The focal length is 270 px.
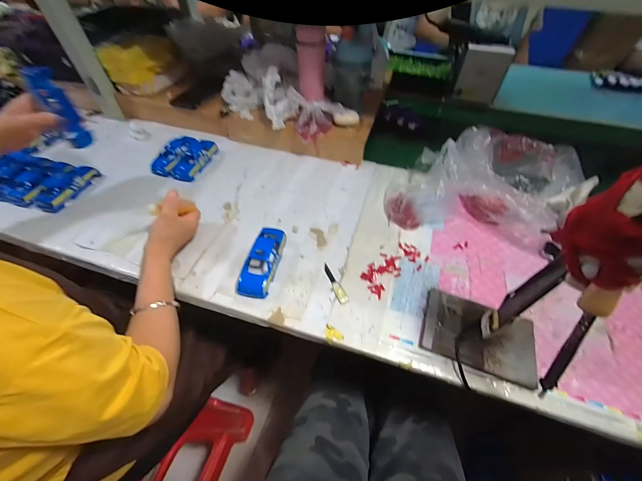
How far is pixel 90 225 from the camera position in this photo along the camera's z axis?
0.54m

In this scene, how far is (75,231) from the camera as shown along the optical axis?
529 millimetres

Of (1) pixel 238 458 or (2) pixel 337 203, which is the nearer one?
(2) pixel 337 203

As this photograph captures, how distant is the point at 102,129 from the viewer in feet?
2.39

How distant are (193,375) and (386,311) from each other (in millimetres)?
390

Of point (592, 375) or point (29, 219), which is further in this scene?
point (29, 219)

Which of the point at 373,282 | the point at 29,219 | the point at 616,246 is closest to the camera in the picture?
the point at 616,246

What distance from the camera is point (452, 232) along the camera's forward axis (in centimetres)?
51.7

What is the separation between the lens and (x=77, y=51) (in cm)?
64.0

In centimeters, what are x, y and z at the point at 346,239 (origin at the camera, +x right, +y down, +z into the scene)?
(4.8, -0.2, 51.0)

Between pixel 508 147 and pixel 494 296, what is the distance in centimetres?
32.8

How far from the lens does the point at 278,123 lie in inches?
24.25

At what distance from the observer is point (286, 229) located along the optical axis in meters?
0.53

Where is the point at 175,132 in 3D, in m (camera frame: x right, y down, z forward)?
(-0.390, -0.289, 0.735)

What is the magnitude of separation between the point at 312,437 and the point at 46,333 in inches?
17.04

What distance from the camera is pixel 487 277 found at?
460 mm

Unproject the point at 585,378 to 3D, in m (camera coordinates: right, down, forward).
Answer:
(0.354, 0.185, 0.367)

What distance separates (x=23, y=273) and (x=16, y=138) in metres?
0.40

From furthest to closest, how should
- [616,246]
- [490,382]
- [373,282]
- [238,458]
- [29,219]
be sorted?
1. [238,458]
2. [29,219]
3. [373,282]
4. [490,382]
5. [616,246]

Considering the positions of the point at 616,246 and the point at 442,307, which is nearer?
the point at 616,246

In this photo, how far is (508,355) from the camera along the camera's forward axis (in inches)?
14.71

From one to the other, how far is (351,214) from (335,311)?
0.21 m

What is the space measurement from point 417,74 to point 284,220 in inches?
26.73
